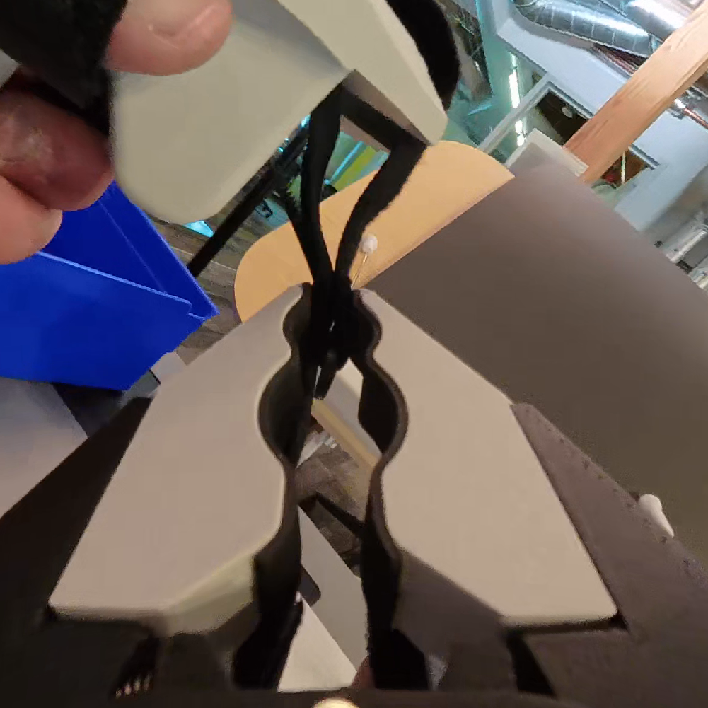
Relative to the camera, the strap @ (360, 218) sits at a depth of five inches.
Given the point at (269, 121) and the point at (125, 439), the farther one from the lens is the point at (269, 121).
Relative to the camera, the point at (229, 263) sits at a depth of one hundred fifty-six inches.
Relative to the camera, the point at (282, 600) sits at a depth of three inches.
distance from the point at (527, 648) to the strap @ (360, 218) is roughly four inches
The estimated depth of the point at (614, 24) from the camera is one hundred twenty-seven inches.
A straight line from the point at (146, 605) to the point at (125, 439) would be one inch long.
